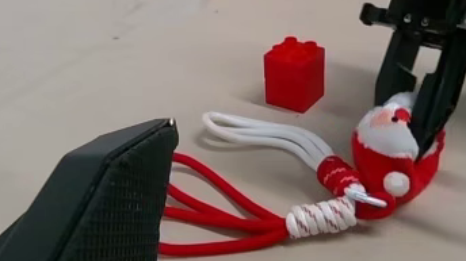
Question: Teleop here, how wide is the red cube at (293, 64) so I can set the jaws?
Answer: 1.6 in

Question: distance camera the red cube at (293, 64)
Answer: 13.2 in

